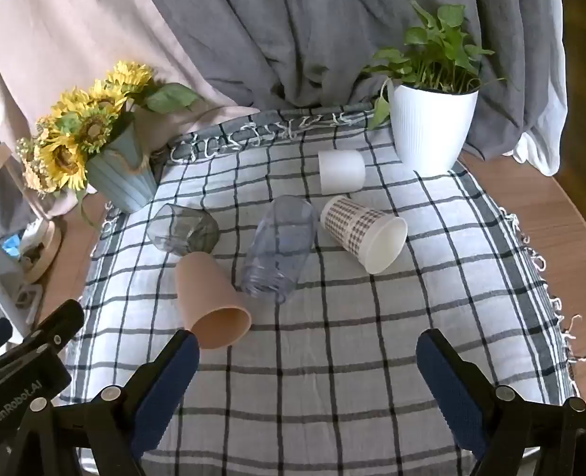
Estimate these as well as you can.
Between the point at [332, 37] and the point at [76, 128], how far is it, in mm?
Looks like 416 mm.

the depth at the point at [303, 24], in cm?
40.3 cm from the camera.

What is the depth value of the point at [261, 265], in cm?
36.6 cm.

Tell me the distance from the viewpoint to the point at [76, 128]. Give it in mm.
It's about 323 mm away.

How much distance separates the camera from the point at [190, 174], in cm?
Roughly 56.1 cm from the viewpoint.

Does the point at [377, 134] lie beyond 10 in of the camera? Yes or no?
Yes

